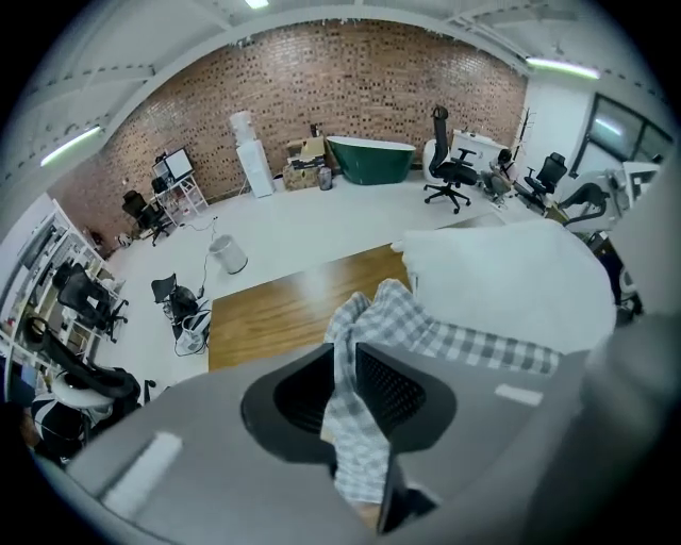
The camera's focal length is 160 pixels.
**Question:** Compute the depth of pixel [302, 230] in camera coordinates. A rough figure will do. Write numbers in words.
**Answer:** One hundred sixty-eight centimetres

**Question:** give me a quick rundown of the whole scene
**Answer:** A gripper is holding a grey and white checked cloth over a wooden table, with a large white item beside it. Behind it is a bright room with a brick wall, a green tub and several black office chairs. There are shelves on the left and a person near the chairs on the right.

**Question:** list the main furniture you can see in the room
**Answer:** Office chairs, wooden table, shelving

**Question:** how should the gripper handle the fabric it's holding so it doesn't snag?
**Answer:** Lift slowly, keep a gentle grip

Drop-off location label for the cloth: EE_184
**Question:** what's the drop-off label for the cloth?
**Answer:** EE_184

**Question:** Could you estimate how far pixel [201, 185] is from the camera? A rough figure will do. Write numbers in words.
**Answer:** Two hundred twenty-three centimetres

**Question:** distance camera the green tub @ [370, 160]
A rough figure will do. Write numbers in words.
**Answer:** One hundred ninety-six centimetres

